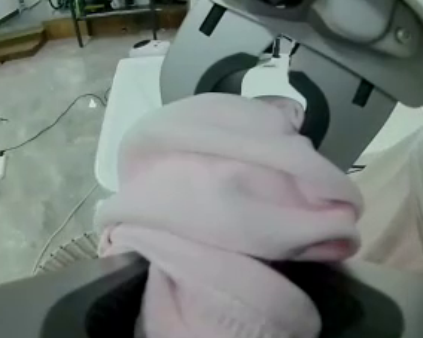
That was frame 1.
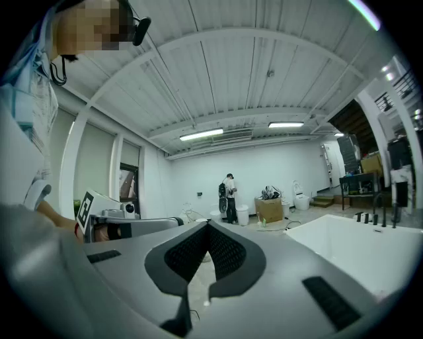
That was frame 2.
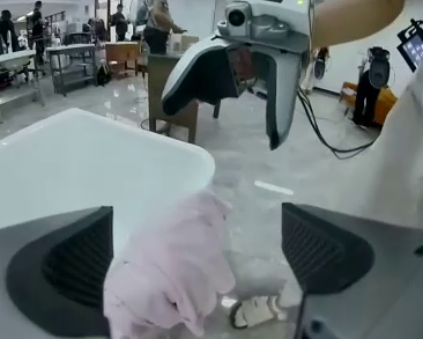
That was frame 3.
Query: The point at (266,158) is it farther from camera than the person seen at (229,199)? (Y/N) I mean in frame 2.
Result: Y
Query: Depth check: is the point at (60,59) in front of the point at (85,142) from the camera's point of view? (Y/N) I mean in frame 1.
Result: N
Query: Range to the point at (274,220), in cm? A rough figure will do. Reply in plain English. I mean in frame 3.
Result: Estimated at 116 centimeters.
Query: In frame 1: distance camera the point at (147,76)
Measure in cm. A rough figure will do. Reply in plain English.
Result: Roughly 99 centimeters.
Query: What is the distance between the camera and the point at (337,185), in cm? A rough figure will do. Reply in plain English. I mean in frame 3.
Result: I'd estimate 151 centimeters.
